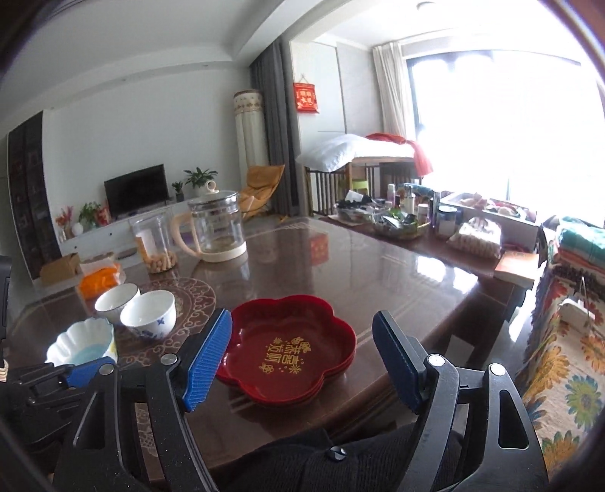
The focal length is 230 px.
farther from viewpoint point (x=217, y=281) vs point (x=466, y=116) ... point (x=466, y=116)
depth to point (x=327, y=68) ... 8 ft
direct distance point (x=462, y=349)–point (x=327, y=68) ... 11 ft
